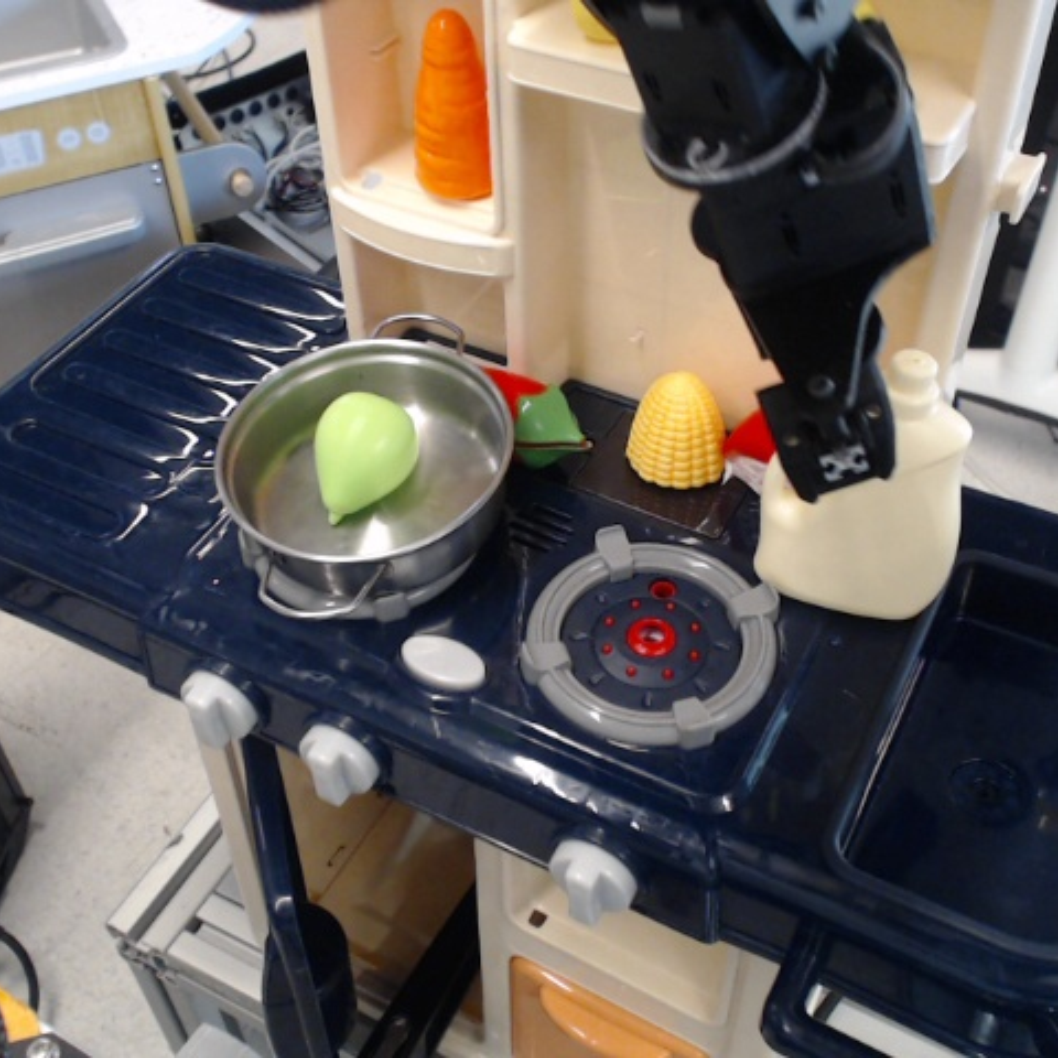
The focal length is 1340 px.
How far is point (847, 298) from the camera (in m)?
0.303
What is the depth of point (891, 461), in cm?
33.3
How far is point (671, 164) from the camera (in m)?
0.277
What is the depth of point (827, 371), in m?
0.295
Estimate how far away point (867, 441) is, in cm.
32.0
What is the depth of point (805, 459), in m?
0.322
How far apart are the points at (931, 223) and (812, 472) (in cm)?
7.2
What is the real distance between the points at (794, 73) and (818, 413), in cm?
7.0
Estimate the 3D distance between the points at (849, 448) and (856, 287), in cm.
3.6
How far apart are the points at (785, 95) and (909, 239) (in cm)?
5.2
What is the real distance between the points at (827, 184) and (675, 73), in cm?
4.3
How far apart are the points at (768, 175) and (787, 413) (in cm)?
6.0
